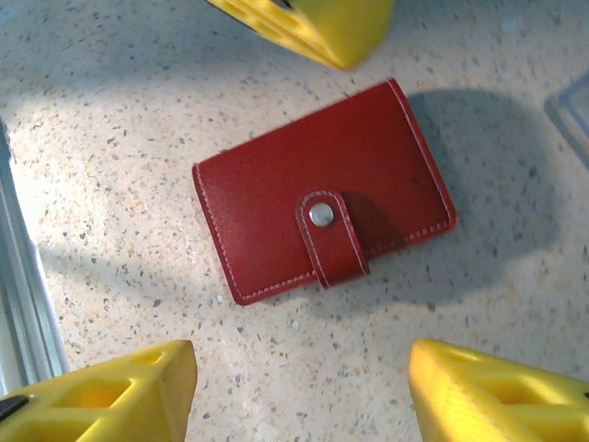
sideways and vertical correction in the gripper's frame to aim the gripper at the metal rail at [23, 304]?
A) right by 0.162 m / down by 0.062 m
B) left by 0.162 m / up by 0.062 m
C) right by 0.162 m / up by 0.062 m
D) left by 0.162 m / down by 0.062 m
D
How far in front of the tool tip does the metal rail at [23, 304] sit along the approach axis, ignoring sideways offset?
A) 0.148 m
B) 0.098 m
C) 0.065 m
B
